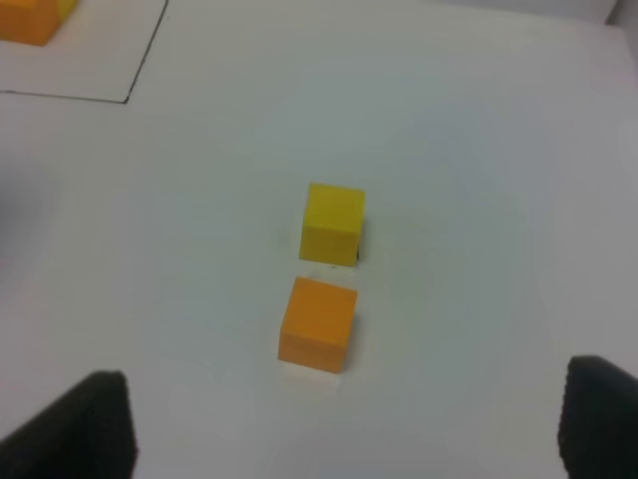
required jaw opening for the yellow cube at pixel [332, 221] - 0.040 m.
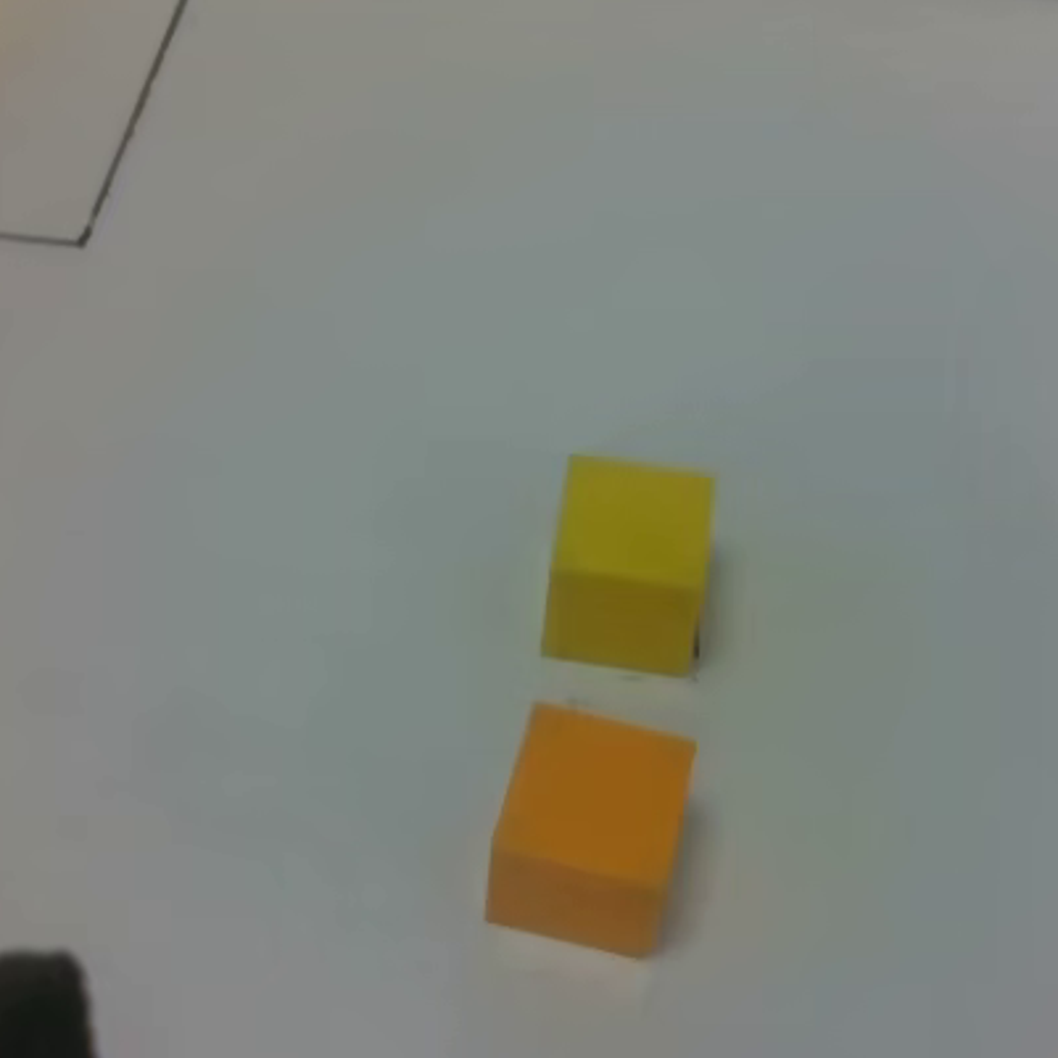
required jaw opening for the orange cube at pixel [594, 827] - 0.041 m.
